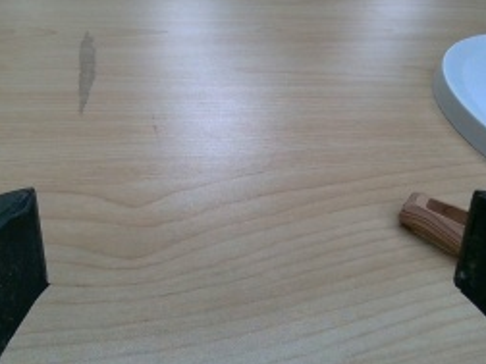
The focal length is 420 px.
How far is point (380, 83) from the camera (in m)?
0.256
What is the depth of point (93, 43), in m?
0.260
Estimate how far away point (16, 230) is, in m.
0.080
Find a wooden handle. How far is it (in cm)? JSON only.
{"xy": [434, 220], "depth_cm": 15.9}
